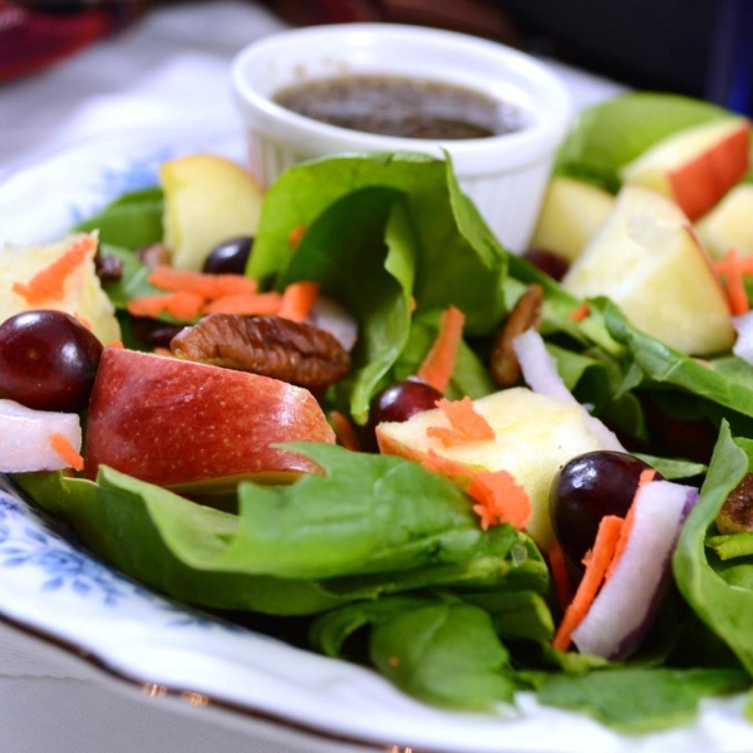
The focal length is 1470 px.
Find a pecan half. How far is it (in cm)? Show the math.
Pixel: (265, 348)
Edge pixels: (176, 335), (349, 362)
Size in pixels = √((349 − 176)² + (362 − 335)²) = 175 px
Real size ≈ 2.7 cm
Depth = focal length × real size / size in pixels = 1470 × 2.7 / 175 = 22.7 cm
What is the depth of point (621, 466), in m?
0.204
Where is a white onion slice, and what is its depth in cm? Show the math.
Pixel: (636, 574)
Edge pixels: (600, 655), (678, 483)
Size in pixels = √((678 − 600)² + (655 − 483)²) = 189 px
Real size ≈ 2.5 cm
Depth = focal length × real size / size in pixels = 1470 × 2.5 / 189 = 19.4 cm
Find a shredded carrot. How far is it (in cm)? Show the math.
Pixel: (590, 579)
Edge pixels: (560, 650), (616, 516)
Size in pixels = √((616 − 560)² + (650 − 516)²) = 145 px
Real size ≈ 2.0 cm
Depth = focal length × real size / size in pixels = 1470 × 2.0 / 145 = 20.3 cm
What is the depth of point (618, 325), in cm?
24.4
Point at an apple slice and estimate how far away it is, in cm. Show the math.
Pixel: (196, 423)
Edge pixels: (90, 411), (334, 436)
Size in pixels = √((334 − 90)² + (436 − 411)²) = 245 px
Real size ≈ 3.5 cm
Depth = focal length × real size / size in pixels = 1470 × 3.5 / 245 = 21.0 cm
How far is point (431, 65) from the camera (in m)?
0.332
